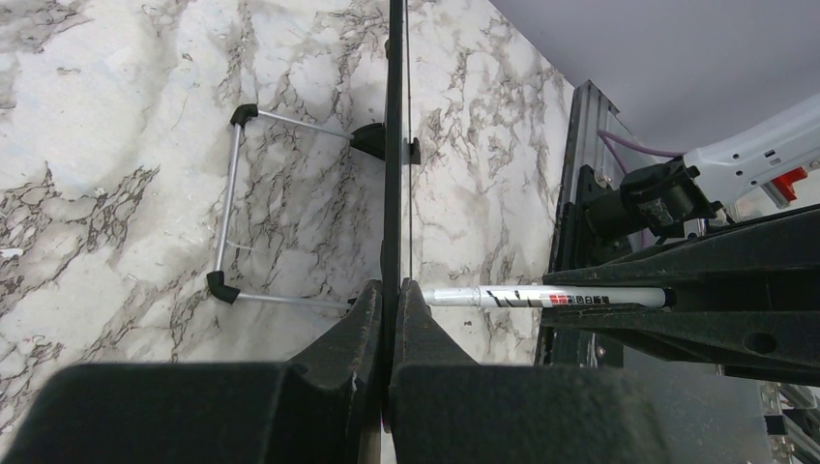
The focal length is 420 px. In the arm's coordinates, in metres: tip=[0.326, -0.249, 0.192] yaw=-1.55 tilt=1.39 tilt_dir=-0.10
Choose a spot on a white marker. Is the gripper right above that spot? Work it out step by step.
White marker: at (487, 295)
Spot straight below the gripper: (262, 367)
Offset right in the image: about 0.052 m
Offset up in the image: about 0.011 m
Image right, in the arm's axes = (cos(yaw), sin(yaw)) = (cos(-1.55), sin(-1.55)) = (0.021, -1.000)
Image up, in the arm's axes = (-sin(yaw), cos(yaw)) = (1.000, 0.021)
Move = offset right * image right + offset up * image up = 0.052 * (0.021, -1.000) + 0.011 * (1.000, 0.021) = (0.012, -0.052) m
Target = tip + move = (0.326, -0.249) + (0.012, -0.052) = (0.338, -0.301) m
Length of the move = sqrt(0.012^2 + (-0.052)^2) = 0.053 m
Lined up (within 0.02 m)? 0.053 >= 0.02, so no
